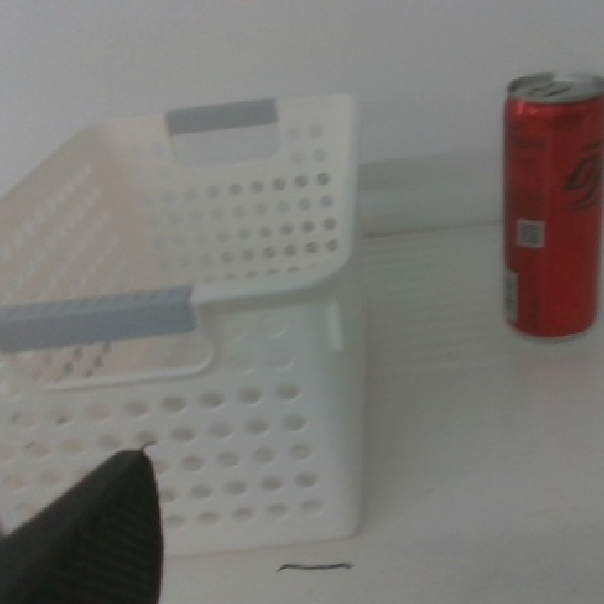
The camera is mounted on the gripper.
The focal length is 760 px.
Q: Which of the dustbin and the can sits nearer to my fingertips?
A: The dustbin.
